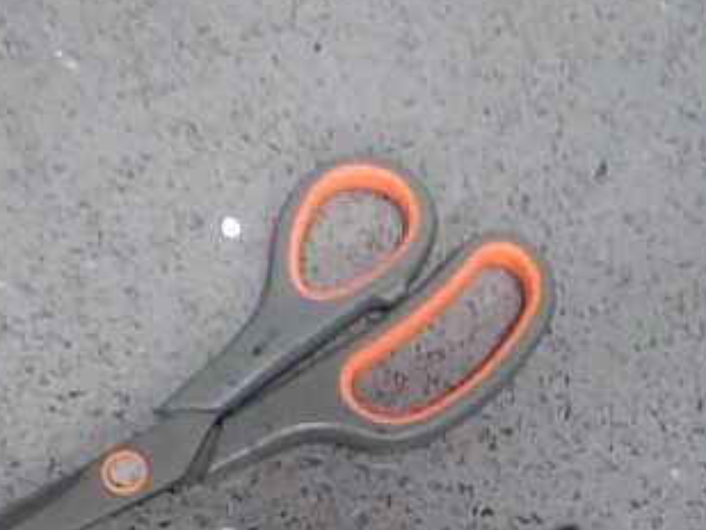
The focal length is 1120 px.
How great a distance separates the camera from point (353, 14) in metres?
0.333

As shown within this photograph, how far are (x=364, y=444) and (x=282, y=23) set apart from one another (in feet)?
0.420

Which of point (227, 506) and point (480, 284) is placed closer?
point (227, 506)

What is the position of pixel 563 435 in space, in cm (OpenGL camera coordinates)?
(5.4, -4.4, -28.7)

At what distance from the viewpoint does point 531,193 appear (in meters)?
0.315

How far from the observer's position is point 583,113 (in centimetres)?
32.7

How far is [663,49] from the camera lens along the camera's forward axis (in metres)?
0.339

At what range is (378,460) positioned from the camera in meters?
0.280

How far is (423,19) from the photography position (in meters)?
0.335

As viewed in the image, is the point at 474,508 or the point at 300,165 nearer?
the point at 474,508

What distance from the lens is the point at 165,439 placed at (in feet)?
0.884

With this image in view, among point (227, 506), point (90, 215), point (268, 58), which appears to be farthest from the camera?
point (268, 58)

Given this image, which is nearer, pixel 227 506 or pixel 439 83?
pixel 227 506

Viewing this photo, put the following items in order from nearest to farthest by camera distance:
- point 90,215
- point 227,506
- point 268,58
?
point 227,506
point 90,215
point 268,58

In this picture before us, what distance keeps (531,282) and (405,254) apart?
0.034 meters

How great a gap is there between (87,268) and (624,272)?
14.3 centimetres

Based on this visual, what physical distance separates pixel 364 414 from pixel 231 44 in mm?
117

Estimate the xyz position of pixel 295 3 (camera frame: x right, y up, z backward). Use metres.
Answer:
(-0.017, 0.076, -0.332)

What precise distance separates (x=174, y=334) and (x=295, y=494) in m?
0.052

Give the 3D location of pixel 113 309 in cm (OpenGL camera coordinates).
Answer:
(-6.1, -1.1, -28.9)

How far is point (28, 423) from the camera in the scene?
274 mm

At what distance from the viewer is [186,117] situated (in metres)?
0.313

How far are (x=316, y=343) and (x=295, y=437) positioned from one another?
0.025 m
